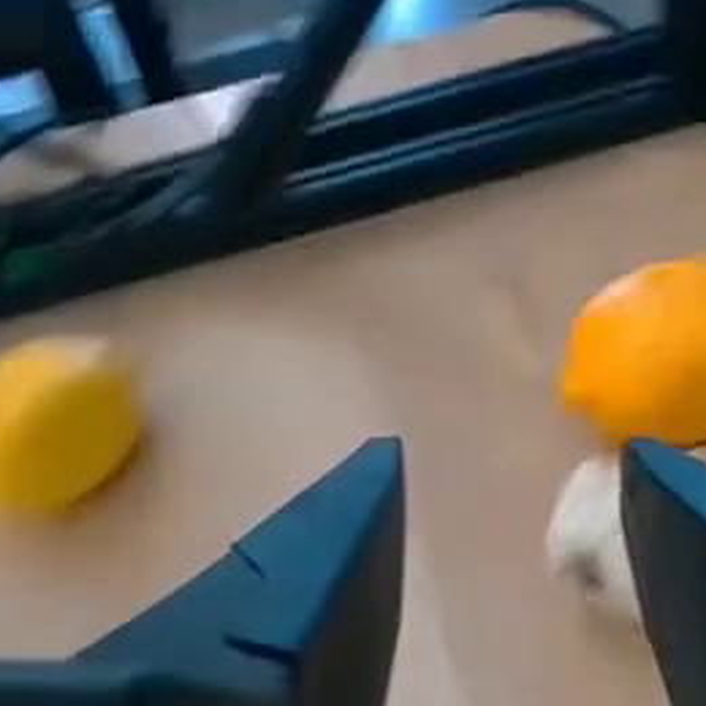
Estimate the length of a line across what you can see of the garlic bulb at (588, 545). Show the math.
Real size ≈ 3.4 cm
Edges: (578, 468), (597, 605)
Size in the image = √((597 − 578)² + (605 − 468)²) = 138 px
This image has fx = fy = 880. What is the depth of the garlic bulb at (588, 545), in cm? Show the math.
Depth = focal length × real size / size in the image = 880 × 3.4 / 138 = 21.7 cm
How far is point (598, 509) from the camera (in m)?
0.216
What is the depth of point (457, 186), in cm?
39.8
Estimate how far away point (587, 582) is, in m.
0.218
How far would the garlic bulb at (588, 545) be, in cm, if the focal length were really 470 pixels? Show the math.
Depth = focal length × real size / size in the image = 470 × 3.4 / 138 = 11.6 cm
